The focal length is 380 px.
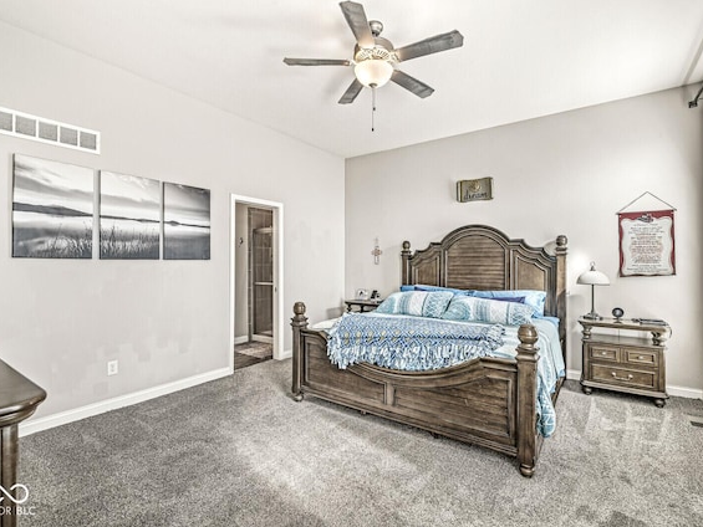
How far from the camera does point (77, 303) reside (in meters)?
3.16

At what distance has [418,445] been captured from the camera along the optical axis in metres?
2.64

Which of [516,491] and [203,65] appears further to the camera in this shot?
[203,65]

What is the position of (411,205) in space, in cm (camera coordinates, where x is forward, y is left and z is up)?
(533, -84, 81)

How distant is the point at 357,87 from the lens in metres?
2.94

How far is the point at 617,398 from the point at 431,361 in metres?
2.11

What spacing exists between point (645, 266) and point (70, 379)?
5255mm

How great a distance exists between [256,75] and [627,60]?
3144mm

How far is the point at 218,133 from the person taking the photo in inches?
166

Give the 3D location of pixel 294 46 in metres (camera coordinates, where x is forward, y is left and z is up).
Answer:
(3.00, 0.44, 1.69)

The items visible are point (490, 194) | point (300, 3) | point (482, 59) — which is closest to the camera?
point (300, 3)

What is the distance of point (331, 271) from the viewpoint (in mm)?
5751

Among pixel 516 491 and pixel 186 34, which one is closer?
pixel 516 491

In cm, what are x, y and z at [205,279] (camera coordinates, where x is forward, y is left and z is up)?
(412, 155, -17)

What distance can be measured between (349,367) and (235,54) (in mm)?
2713

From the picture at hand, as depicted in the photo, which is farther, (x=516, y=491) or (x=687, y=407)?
(x=687, y=407)

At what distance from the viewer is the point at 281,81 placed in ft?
11.6

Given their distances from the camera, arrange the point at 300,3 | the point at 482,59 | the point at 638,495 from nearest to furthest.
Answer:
the point at 638,495 < the point at 300,3 < the point at 482,59

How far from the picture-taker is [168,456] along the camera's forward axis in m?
2.53

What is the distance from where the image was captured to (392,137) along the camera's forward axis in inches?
198

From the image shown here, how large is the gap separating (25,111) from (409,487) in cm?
373

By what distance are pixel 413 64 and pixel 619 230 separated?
2663 mm

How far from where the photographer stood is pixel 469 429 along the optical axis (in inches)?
100
